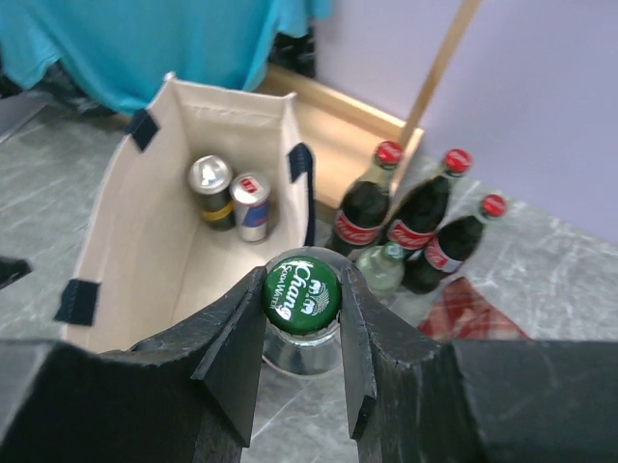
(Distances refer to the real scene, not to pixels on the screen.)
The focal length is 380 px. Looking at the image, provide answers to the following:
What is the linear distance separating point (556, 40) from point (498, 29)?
75 mm

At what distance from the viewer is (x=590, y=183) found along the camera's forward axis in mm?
637

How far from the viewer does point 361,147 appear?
735mm

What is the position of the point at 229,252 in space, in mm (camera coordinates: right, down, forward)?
(-140, 37, 611)

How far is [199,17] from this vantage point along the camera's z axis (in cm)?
55.3

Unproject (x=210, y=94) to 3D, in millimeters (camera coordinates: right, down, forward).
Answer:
(-120, -154, 430)

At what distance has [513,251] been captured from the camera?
677 mm

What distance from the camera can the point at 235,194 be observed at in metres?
0.510

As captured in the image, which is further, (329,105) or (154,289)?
(329,105)

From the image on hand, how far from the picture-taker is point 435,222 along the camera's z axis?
460 millimetres

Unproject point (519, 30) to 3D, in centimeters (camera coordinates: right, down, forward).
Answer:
(27.6, -27.0, 50.9)

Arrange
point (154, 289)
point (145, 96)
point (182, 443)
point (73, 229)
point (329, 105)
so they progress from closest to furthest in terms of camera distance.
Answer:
1. point (182, 443)
2. point (154, 289)
3. point (73, 229)
4. point (145, 96)
5. point (329, 105)

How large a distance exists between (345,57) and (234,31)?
0.197 metres

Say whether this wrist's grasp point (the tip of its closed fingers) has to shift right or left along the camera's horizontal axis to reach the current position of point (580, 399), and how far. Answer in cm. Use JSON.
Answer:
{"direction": "right", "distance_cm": 2.7}

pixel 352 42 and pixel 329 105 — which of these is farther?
pixel 329 105

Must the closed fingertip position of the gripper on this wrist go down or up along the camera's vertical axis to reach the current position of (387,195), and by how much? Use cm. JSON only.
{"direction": "up", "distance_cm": 5.8}

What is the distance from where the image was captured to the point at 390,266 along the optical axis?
0.472m

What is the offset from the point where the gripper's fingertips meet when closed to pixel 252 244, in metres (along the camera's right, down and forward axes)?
(-0.099, 0.006, 0.471)

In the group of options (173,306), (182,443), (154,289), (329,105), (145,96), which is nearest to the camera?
(182,443)

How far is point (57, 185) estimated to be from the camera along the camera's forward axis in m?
0.630

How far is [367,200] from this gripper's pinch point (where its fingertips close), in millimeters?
304

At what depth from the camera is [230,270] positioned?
1.962 ft

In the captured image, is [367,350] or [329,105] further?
[329,105]

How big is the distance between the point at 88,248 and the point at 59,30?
0.367m

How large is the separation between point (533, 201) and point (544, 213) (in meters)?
0.033

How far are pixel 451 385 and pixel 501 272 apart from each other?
69.9 centimetres

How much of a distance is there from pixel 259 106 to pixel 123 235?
20.6cm
